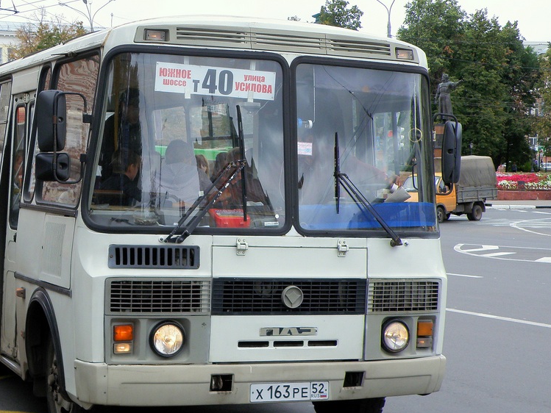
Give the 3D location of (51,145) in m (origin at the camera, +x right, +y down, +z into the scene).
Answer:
(-1.27, -0.35, 5.53)

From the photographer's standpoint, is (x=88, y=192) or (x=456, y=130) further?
(x=456, y=130)

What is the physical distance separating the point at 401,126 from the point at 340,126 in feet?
1.47

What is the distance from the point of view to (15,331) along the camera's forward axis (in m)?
6.95

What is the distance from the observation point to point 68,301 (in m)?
5.70

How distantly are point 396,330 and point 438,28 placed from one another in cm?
7327

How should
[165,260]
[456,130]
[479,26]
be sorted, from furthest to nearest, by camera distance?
[479,26], [456,130], [165,260]

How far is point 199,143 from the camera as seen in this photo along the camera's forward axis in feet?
18.5

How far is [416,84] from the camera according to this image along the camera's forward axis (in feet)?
20.6

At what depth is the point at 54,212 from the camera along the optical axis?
6.06m

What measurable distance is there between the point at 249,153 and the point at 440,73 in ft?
240

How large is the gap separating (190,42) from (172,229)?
1113mm

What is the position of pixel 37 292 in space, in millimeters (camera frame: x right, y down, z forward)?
(-1534, 553, 6288)

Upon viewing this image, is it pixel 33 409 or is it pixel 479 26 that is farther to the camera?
pixel 479 26

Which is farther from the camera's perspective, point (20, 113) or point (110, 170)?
point (20, 113)

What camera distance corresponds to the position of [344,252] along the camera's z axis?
5.77 meters

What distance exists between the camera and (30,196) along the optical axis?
6.73 meters

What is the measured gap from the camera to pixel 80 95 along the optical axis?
581 cm

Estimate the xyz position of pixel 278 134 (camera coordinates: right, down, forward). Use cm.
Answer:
(2, -43, 579)

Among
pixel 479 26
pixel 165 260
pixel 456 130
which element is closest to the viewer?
pixel 165 260

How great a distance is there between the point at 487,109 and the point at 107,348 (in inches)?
2928

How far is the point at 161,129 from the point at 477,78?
74.0 meters

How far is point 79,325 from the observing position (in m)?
5.49
